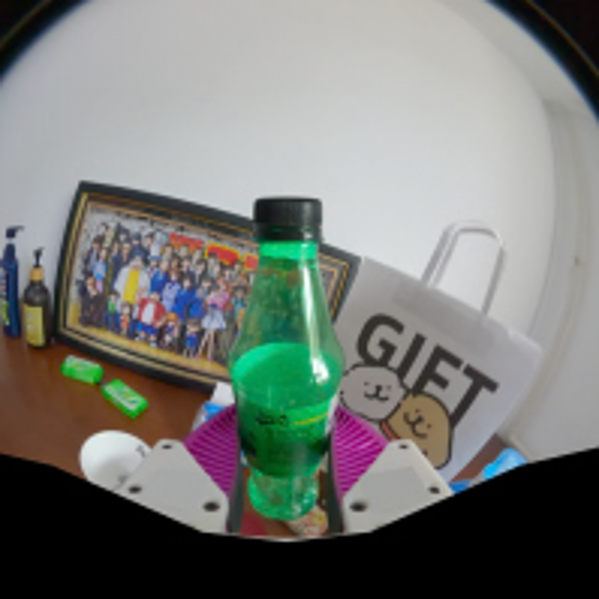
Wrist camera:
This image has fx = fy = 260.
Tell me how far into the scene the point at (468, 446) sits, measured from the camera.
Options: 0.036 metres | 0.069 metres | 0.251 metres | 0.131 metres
0.251 metres

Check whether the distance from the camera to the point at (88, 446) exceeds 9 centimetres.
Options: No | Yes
Yes

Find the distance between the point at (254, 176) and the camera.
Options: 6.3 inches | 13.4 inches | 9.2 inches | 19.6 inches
19.6 inches

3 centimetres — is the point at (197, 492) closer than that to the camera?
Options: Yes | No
No

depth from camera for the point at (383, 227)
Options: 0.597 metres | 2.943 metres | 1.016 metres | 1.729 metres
0.597 metres

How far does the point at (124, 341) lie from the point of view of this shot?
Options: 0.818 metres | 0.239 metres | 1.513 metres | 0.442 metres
0.442 metres

